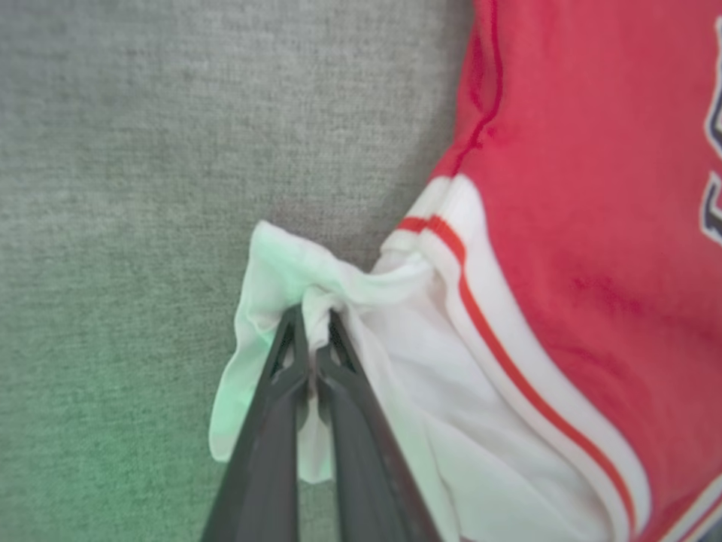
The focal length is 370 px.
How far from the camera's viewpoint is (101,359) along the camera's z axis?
0.078 m

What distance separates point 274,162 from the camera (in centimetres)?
8.0

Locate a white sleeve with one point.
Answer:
[359, 315]

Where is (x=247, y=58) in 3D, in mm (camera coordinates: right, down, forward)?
(-24, -45, 75)

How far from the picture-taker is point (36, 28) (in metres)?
0.063

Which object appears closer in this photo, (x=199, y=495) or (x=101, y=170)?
(x=101, y=170)

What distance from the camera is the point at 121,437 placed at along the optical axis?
0.276ft

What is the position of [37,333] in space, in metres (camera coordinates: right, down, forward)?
(-0.072, 0.014, 0.073)

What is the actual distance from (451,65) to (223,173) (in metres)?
0.060

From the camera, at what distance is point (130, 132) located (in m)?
0.071

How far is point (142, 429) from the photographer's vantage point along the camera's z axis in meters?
0.085

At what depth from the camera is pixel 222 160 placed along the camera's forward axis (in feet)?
0.254

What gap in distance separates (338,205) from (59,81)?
64mm

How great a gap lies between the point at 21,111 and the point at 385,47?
0.258 feet

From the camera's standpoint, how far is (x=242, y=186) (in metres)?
0.079

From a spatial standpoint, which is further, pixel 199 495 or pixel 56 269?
pixel 199 495
